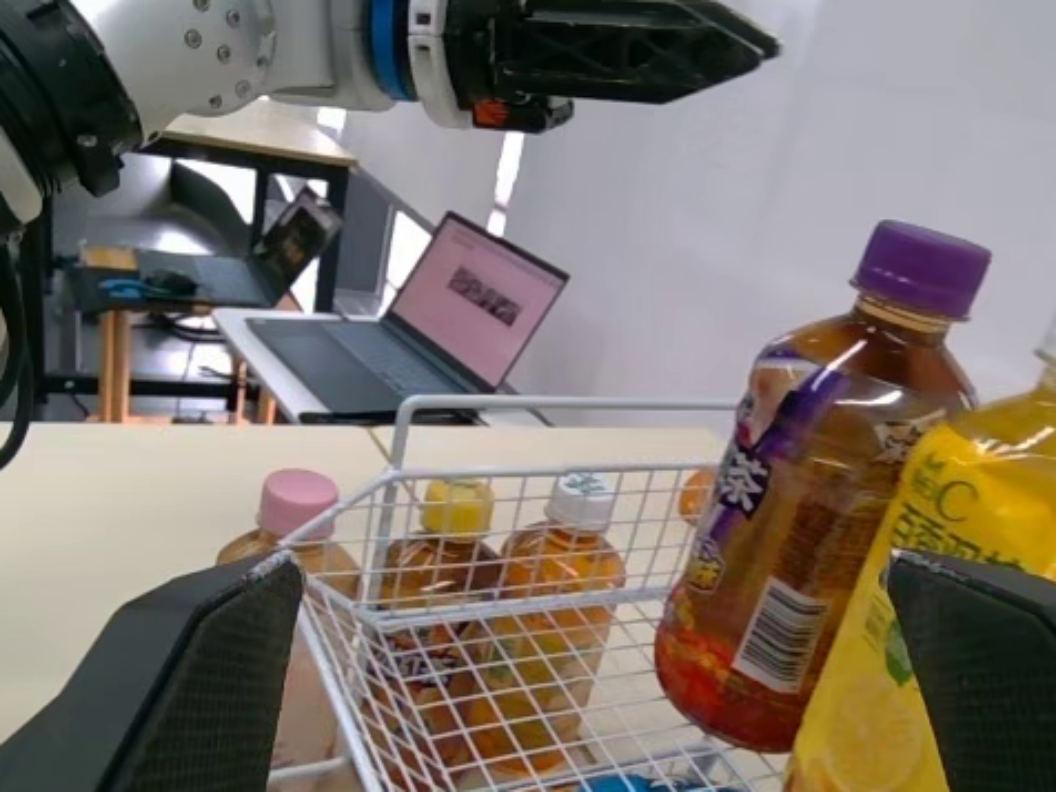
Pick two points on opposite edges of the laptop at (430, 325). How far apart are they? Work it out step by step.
Actual size ≈ 37.8 cm
Endpoints: (309, 389), (546, 264)
Apparent size = √((546 − 309)² + (389 − 264)²) = 268 px
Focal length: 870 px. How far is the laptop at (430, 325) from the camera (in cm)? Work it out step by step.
Distance = focal length × actual size ÷ apparent size = 870 × 37.8 ÷ 268 = 122.7 cm
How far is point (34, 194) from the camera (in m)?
0.260
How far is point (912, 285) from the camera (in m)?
0.222
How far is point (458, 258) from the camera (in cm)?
131.8
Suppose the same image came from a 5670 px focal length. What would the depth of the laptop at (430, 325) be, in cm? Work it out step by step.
Distance = focal length × actual size ÷ apparent size = 5670 × 37.8 ÷ 268 = 799.7 cm
